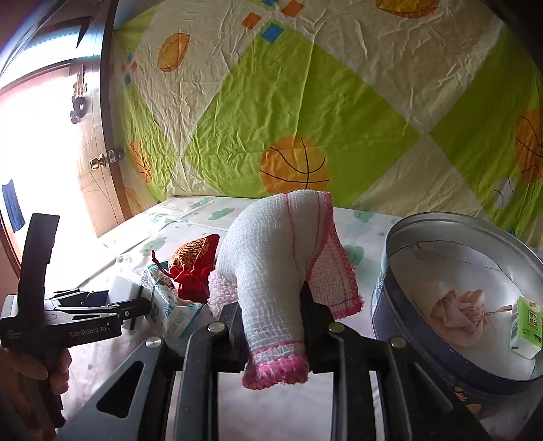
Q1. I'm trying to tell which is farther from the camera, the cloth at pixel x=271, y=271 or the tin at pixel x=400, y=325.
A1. the tin

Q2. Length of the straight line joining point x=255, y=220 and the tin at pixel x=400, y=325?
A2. about 12.4 centimetres

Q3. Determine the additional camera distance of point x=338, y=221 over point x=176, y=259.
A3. about 12.9 centimetres

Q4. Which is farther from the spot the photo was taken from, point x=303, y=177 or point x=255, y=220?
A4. point x=303, y=177

